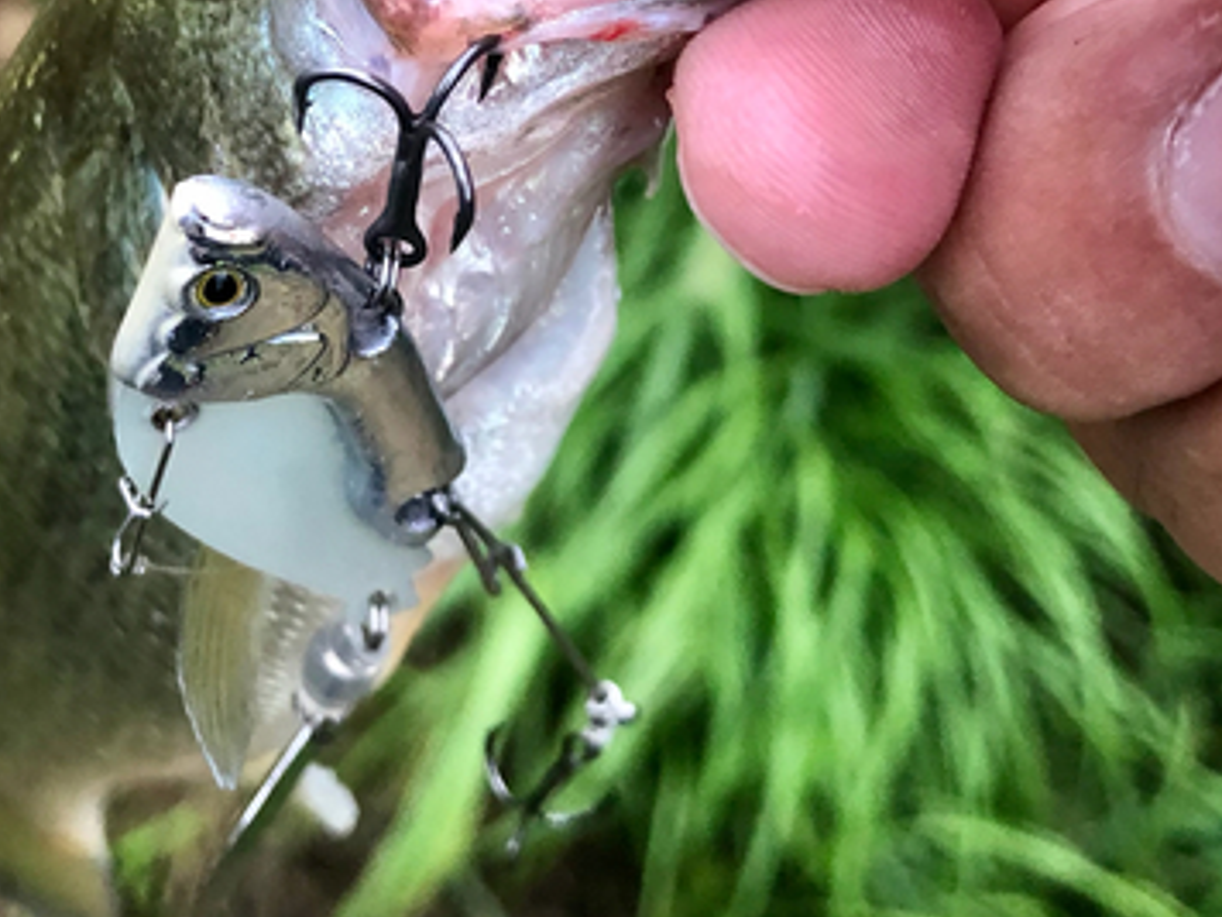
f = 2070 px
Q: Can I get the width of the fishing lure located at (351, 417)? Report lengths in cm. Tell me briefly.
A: Roughly 2.0 cm.
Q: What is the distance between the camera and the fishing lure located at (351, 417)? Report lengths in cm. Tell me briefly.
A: Approximately 13.0 cm.
